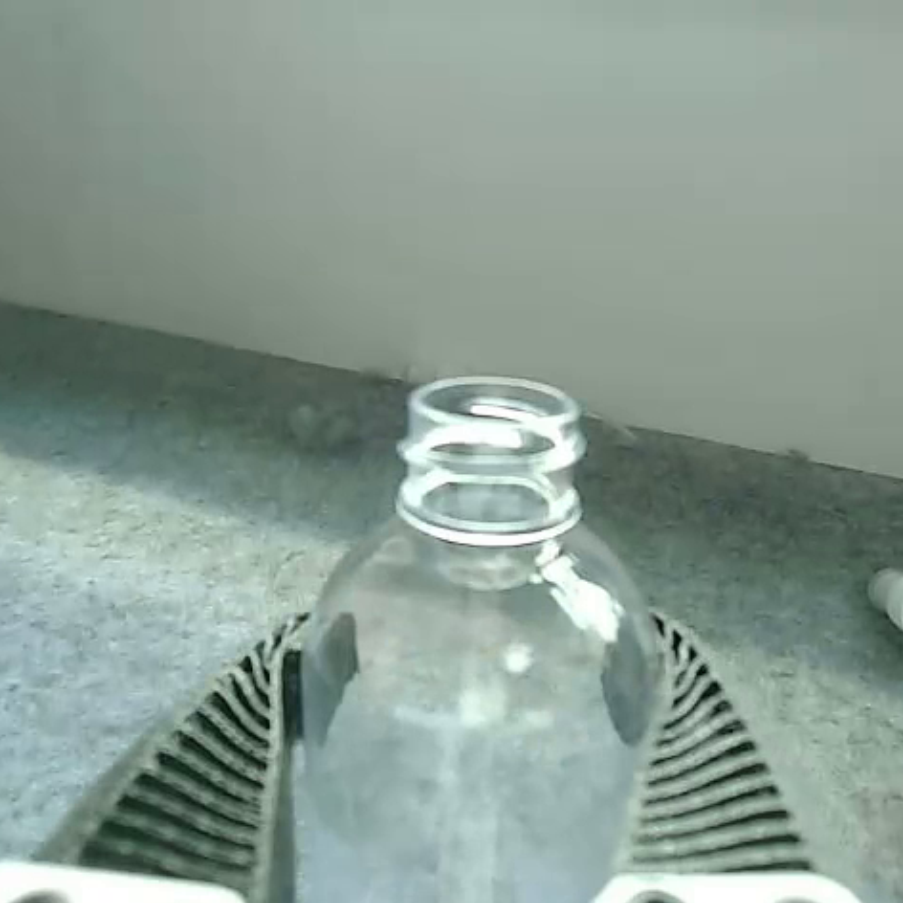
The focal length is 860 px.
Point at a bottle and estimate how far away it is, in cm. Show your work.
Location: (481, 670)
Opposite edges: (305, 644), (655, 655)
Size in pixels = sqrt((655 - 305)**2 + (655 - 644)**2) = 350 px
True size ~ 4.6 cm
Depth = focal length * true size / size in pixels = 860 * 4.6 / 350 = 11.3 cm
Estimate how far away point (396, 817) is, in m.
0.107
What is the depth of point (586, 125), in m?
0.417
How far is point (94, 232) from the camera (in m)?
0.555
